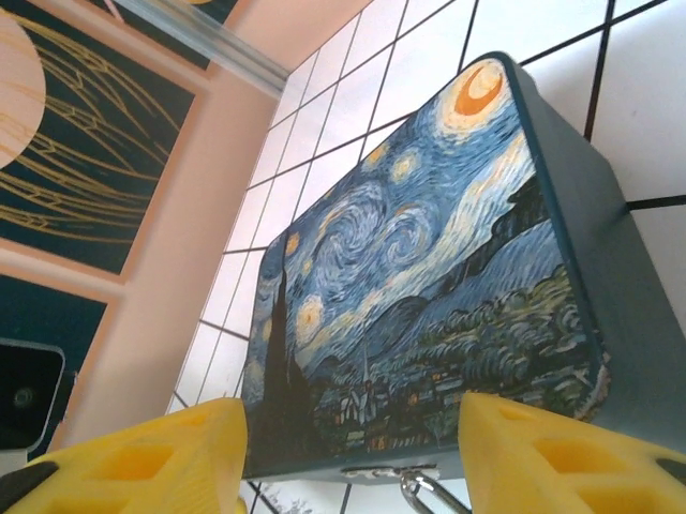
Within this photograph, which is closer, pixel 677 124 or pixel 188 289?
pixel 677 124

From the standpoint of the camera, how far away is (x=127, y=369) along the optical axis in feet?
1.999

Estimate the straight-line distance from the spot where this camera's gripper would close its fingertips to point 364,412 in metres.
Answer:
0.045

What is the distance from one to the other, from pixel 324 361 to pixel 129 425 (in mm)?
572

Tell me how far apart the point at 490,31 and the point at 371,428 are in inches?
10.52

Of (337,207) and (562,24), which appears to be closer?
(337,207)

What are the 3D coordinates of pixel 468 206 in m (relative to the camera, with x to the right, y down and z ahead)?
(0.039, -0.017, 0.129)

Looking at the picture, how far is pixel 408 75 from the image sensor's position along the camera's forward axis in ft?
1.144

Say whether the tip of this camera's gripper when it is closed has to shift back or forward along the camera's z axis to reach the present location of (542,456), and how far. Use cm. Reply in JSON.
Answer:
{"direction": "back", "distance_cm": 2.8}

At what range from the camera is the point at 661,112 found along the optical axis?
16.8cm

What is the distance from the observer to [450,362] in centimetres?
11.5

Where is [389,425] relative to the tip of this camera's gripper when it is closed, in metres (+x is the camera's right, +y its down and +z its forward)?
(0.012, 0.014, 0.032)

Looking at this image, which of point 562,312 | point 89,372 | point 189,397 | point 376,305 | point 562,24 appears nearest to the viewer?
point 562,312

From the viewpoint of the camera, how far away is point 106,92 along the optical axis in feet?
1.989

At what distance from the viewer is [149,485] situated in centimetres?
5.9

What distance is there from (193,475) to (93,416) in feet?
2.106

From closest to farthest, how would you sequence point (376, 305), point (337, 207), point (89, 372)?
point (376, 305) < point (337, 207) < point (89, 372)

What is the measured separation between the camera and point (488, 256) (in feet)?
0.383

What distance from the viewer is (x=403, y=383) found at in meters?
0.126

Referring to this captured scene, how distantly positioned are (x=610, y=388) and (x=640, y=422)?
2.4 centimetres

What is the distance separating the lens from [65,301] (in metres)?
0.576

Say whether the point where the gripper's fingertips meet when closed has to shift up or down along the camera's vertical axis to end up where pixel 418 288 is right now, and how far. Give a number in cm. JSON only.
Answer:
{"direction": "up", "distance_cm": 2.6}

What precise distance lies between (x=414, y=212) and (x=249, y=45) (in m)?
0.656

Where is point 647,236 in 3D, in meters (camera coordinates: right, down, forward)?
(0.113, -0.009, 0.155)

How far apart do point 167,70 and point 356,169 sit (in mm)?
589

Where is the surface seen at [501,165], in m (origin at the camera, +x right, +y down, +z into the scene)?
(0.047, -0.028, 0.124)
